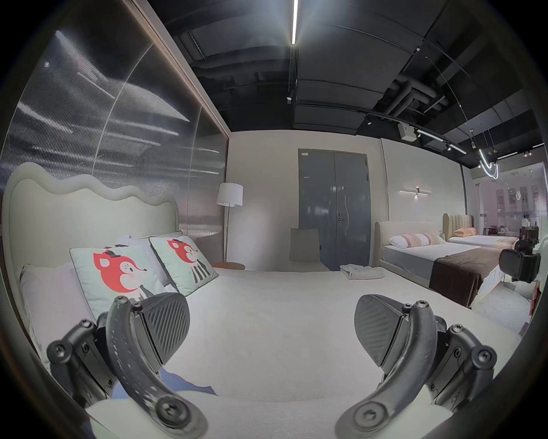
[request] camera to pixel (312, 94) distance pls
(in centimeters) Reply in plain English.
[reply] Pixel (312, 94) appears at a camera distance of 189 centimeters.
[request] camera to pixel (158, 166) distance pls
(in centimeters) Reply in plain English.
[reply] Pixel (158, 166) appears at a camera distance of 117 centimeters.
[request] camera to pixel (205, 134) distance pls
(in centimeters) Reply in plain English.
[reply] Pixel (205, 134) appears at a camera distance of 204 centimeters.
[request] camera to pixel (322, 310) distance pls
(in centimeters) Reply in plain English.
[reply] Pixel (322, 310) appears at a camera distance of 67 centimeters.
